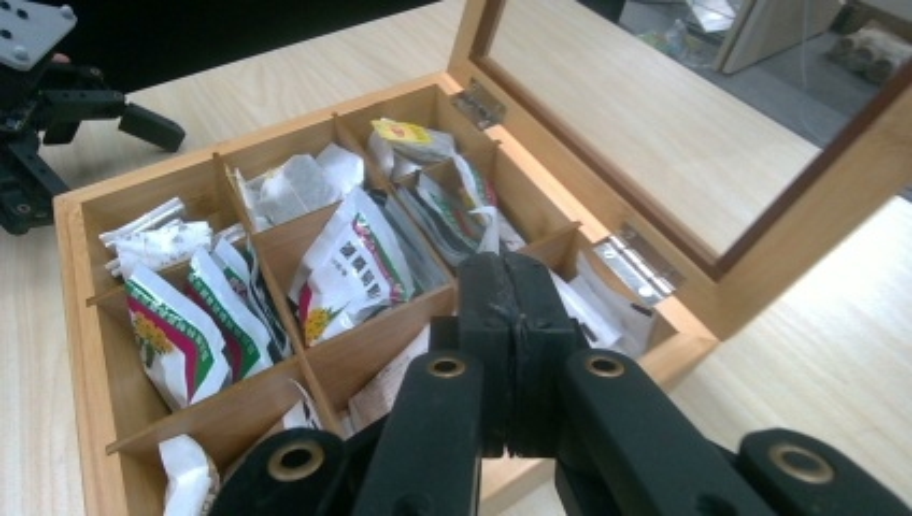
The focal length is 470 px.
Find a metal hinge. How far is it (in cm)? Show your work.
Position in the image: (624, 252)
Endpoints: (610, 236), (667, 294)
Size in the image = sqrt((667 - 610)^2 + (294 - 236)^2) = 81 px
Physical size: about 3.7 cm
Distance from the camera = focal length * physical size / size in the image = 470 * 3.7 / 81 = 21.5 cm
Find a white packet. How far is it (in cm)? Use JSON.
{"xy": [192, 471], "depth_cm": 17.4}
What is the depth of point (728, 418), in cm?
24.5
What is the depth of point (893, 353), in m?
0.269
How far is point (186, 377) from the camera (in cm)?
19.2
